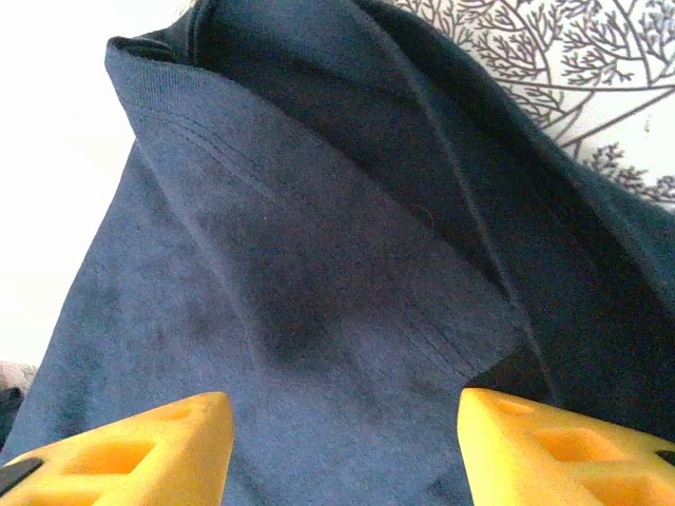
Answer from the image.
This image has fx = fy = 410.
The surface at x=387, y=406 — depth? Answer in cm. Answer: 10.8cm.
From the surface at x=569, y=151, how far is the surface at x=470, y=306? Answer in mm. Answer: 41mm.
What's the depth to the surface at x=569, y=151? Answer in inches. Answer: 3.5in.
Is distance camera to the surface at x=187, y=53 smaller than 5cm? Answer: No.
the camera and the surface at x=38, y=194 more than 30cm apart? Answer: No.
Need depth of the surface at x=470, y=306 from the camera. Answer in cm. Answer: 9.8cm.
